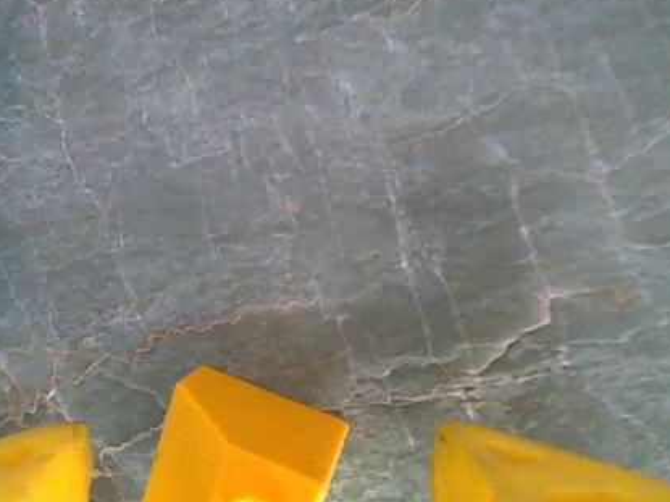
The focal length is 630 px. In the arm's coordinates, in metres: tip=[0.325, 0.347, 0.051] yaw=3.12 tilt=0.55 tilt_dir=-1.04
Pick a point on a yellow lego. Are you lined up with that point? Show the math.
Yellow lego: pixel (247, 455)
Going straight down, the gripper lands at: (271, 442)
Gap right in the picture ≈ -0.003 m
Gap up in the picture ≈ -0.002 m
Picture right, in the arm's axes = (cos(yaw), sin(yaw)) = (cos(3.12), sin(3.12)) = (-1.000, 0.022)
Picture up, in the arm's axes = (-sin(yaw), cos(yaw)) = (-0.022, -1.000)
Move = gap right × picture right + gap up × picture up = -0.003 × (-1.000, 0.022) + (-0.002) × (-0.022, -1.000) = (0.003, 0.002) m
New position = tip + move = (0.325, 0.347) + (0.003, 0.002) = (0.328, 0.349) m
Length of the move = √(0.003² + 0.002²) = 0.004 m
Lined up (within 0.02 m)? 0.004 < 0.02, so yes
